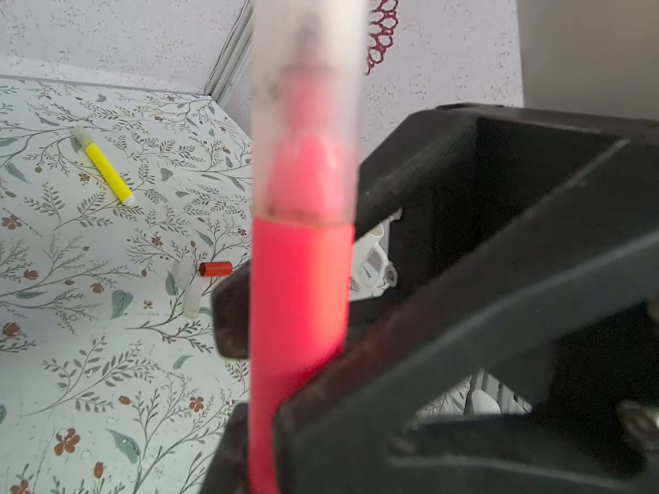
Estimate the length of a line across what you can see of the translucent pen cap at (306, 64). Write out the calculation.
Actual span ≈ 1.5 cm
Edges: (252, 64), (363, 66)
Apparent span = √((363 - 252)² + (66 - 64)²) = 111 px
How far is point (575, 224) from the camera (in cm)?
6.2
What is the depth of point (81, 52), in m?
0.633
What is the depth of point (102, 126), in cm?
56.8
